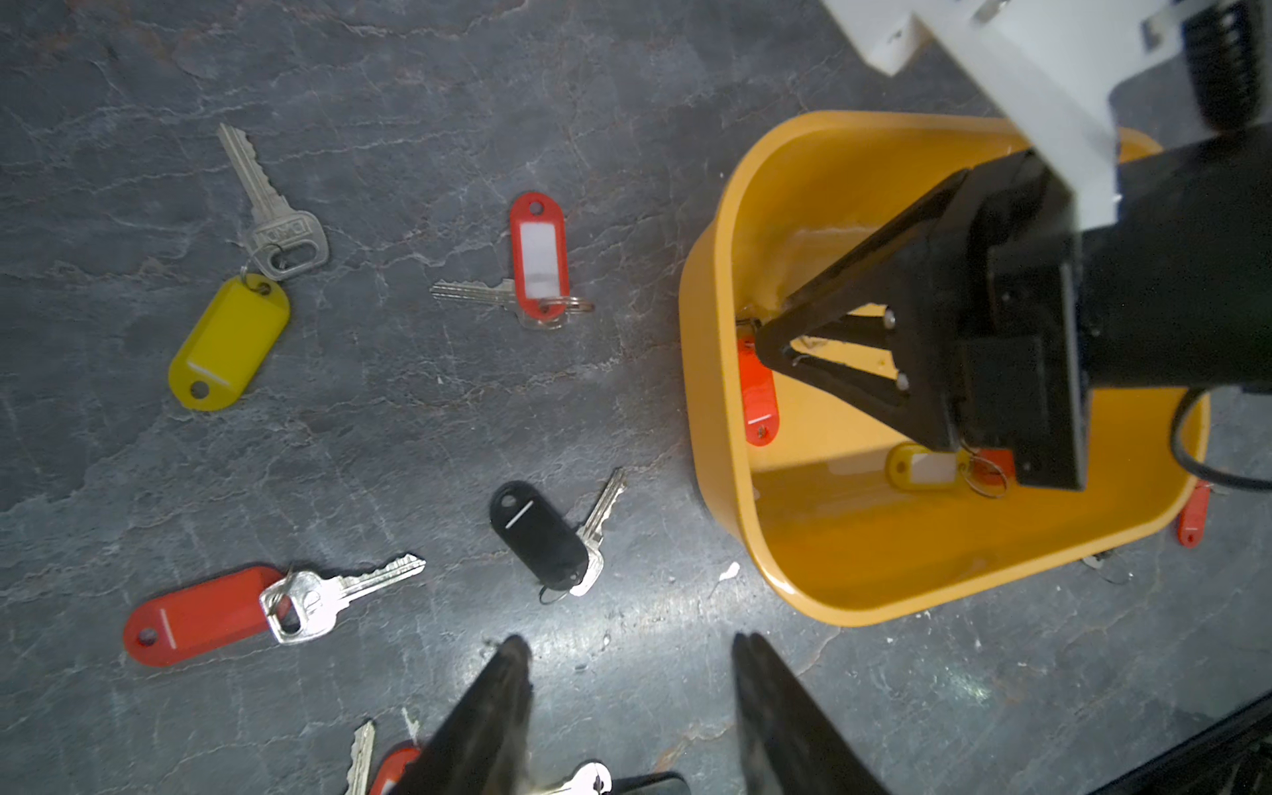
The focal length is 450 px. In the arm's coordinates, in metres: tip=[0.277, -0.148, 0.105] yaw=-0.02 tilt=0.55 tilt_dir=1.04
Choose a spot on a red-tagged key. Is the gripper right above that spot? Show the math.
Red-tagged key: pixel (756, 391)
Going straight down, the gripper lands at: (566, 532)
Gap right in the picture: about 0.086 m
Gap up in the picture: about 0.056 m
Picture right, in the arm's axes = (cos(yaw), sin(yaw)) = (cos(-0.02), sin(-0.02)) = (1.000, -0.020)
Picture up, in the arm's axes = (-sin(yaw), cos(yaw)) = (0.020, 1.000)
Move = gap right * picture right + gap up * picture up = 0.086 * (1.000, -0.020) + 0.056 * (0.020, 1.000) = (0.087, 0.054) m
Target = tip + move = (0.277, -0.148) + (0.087, 0.054) = (0.364, -0.094) m
Length of the move = sqrt(0.087^2 + 0.054^2) = 0.102 m
Lined up (within 0.02 m)? 0.102 >= 0.02, so no
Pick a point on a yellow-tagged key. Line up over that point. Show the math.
Yellow-tagged key: pixel (922, 468)
Going straight down, the gripper lands at: (566, 532)
Gap right in the picture: about 0.186 m
Gap up in the picture: about 0.019 m
Picture right, in the arm's axes = (cos(yaw), sin(yaw)) = (cos(-0.02), sin(-0.02)) = (1.000, -0.020)
Picture up, in the arm's axes = (-sin(yaw), cos(yaw)) = (0.020, 1.000)
Move = gap right * picture right + gap up * picture up = 0.186 * (1.000, -0.020) + 0.019 * (0.020, 1.000) = (0.186, 0.015) m
Target = tip + move = (0.277, -0.148) + (0.186, 0.015) = (0.463, -0.133) m
Length of the move = sqrt(0.186^2 + 0.015^2) = 0.187 m
Lined up before the move (within 0.02 m)? 0.187 >= 0.02, so no
